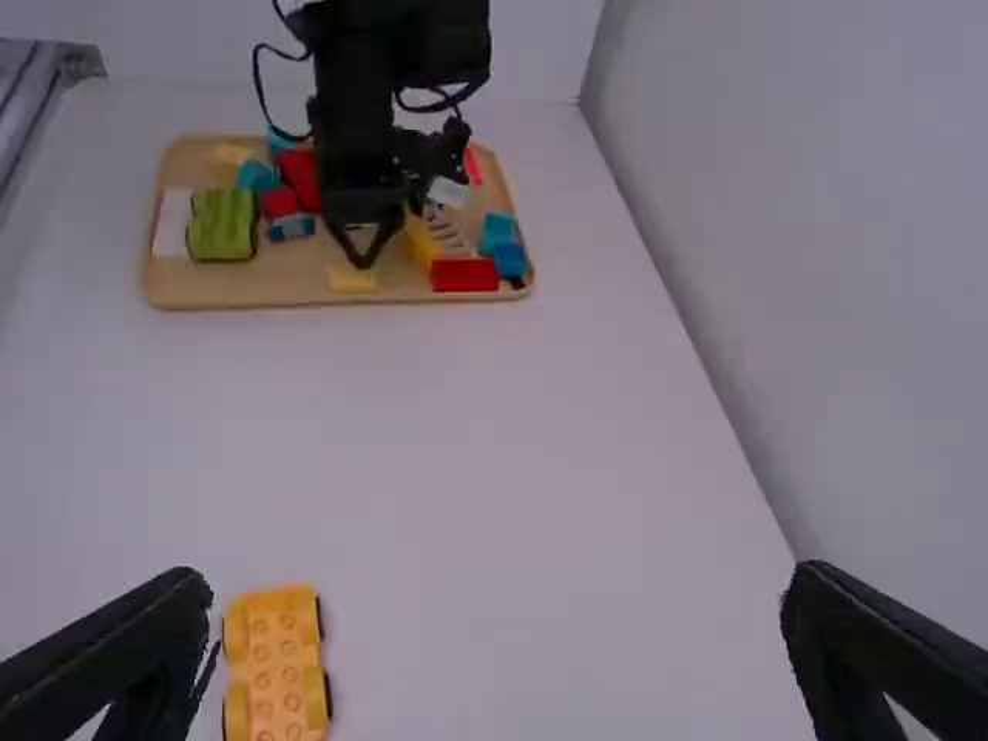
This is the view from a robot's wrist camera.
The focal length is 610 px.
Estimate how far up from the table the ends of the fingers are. roughly 34.4 cm
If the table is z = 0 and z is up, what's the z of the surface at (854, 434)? roughly 9.4 cm
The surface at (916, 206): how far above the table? roughly 23.7 cm
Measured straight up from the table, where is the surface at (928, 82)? roughly 29.3 cm
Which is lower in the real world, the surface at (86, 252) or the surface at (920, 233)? the surface at (86, 252)
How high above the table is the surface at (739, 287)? roughly 6.9 cm
